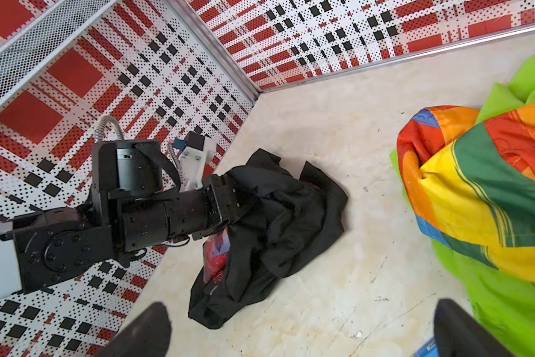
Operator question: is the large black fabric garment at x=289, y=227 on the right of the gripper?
no
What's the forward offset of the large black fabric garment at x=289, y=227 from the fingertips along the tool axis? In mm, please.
274 millimetres
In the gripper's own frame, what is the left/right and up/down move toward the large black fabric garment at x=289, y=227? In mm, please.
19 millimetres left / 191 millimetres down
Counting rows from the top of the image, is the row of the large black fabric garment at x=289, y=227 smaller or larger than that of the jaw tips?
smaller
